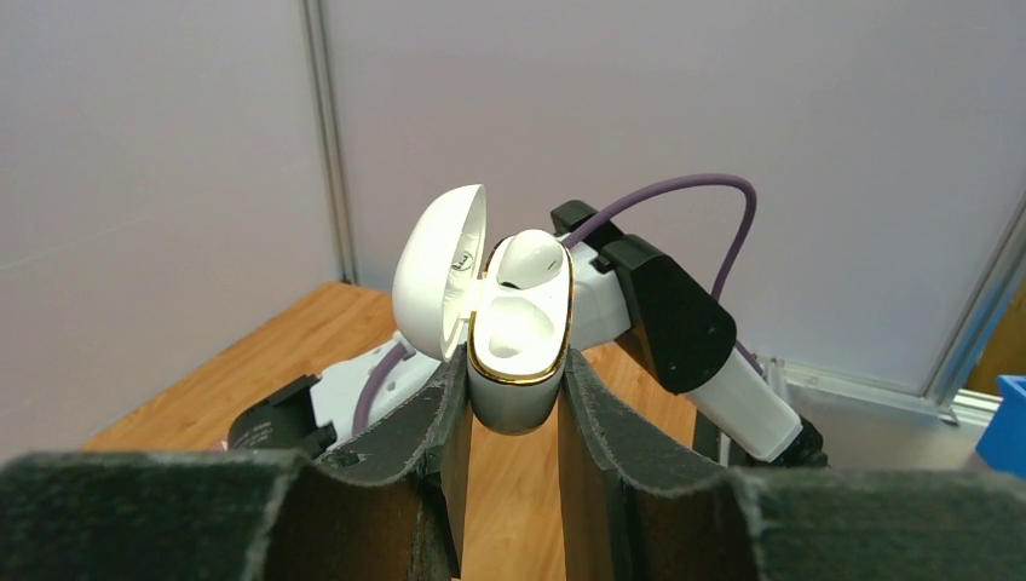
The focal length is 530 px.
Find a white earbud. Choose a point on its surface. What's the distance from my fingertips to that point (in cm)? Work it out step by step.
Where the fingertips would meet: at (517, 357), depth ≈ 14.9 cm
White earbud: at (532, 259), depth ≈ 12.8 cm
Forward = object depth − fingertip depth = 12.8 − 14.9 = -2.1 cm
Right of the fingertips ≈ 0.4 cm
Down from the fingertips ≈ -2.6 cm
Straight-line distance = √(forward² + right² + down²) = √((-2.1)² + 0.4² + (-2.6)²) = 3.4 cm
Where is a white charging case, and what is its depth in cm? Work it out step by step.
Pixel: (450, 297)
Opposite edges: (405, 246), (562, 365)
Apparent size = √((562 − 405)² + (365 − 246)²) = 197 px
Physical size ≈ 4.4 cm
Depth = focal length × physical size / apparent size = 530 × 4.4 / 197 = 11.8 cm
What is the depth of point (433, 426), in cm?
8.9
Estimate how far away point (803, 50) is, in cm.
63.7
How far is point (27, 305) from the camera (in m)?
0.557
